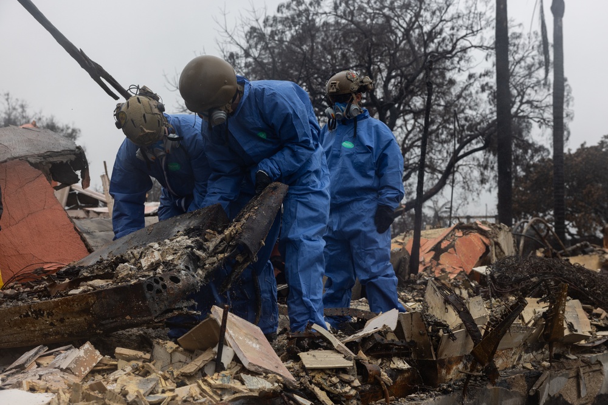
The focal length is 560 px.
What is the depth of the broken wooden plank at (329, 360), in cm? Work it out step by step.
Edge pixels: (301, 361), (352, 360)
Real size ≈ 25.1 cm
Size in the image = √((352 − 301)² + (361 − 360)²) = 51 px
Depth = focal length × real size ÷ size in the image = 560 × 25.1 ÷ 51 = 275.6 cm
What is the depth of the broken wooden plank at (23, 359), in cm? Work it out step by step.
Edge pixels: (8, 372), (41, 344)
Real size ≈ 19.4 cm
Size in the image = √((41 − 8)² + (372 − 344)²) = 43 px
Depth = focal length × real size ÷ size in the image = 560 × 19.4 ÷ 43 = 252.7 cm
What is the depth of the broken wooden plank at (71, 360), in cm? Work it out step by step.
Edge pixels: (60, 370), (89, 341)
Real size ≈ 18.0 cm
Size in the image = √((89 − 60)² + (370 − 341)²) = 41 px
Depth = focal length × real size ÷ size in the image = 560 × 18.0 ÷ 41 = 245.9 cm
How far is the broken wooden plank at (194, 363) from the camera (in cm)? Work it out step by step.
Edge pixels: (179, 374), (214, 349)
Real size ≈ 18.9 cm
Size in the image = √((214 − 179)² + (374 − 349)²) = 43 px
Depth = focal length × real size ÷ size in the image = 560 × 18.9 ÷ 43 = 246.1 cm
